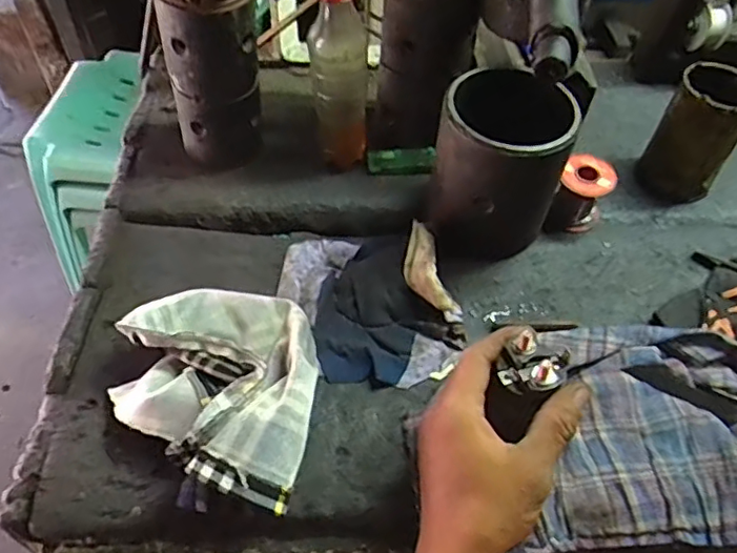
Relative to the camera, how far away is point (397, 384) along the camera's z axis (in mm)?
484

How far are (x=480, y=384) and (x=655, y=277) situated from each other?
27.5 cm

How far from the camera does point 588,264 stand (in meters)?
0.568

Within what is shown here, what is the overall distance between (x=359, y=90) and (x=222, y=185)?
16.5 cm

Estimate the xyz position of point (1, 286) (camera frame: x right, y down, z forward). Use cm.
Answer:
(-99.8, 2.7, 167.7)

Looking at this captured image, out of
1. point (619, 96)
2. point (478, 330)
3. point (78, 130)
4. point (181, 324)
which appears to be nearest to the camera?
point (181, 324)

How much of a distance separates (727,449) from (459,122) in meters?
0.318

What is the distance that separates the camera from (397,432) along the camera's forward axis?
458 mm

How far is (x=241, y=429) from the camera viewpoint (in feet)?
1.238

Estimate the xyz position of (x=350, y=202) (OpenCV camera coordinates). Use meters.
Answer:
(-0.018, -0.075, 0.610)

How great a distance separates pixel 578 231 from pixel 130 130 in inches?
18.78

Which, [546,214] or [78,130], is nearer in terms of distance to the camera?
[546,214]

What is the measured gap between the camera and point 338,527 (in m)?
0.418

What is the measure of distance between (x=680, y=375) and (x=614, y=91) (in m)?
0.422

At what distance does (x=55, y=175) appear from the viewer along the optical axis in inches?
45.19

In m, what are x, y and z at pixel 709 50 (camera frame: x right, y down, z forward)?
(0.418, -0.276, 0.727)

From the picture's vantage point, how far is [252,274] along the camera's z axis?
542mm

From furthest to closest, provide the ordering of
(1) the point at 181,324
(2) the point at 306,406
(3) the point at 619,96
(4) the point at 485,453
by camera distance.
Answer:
(3) the point at 619,96 > (1) the point at 181,324 > (2) the point at 306,406 > (4) the point at 485,453

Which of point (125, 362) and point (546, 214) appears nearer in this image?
point (125, 362)

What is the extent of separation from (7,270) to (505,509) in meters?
1.749

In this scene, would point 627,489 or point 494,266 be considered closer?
point 627,489

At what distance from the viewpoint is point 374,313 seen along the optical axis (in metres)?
0.512

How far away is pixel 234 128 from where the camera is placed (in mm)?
591
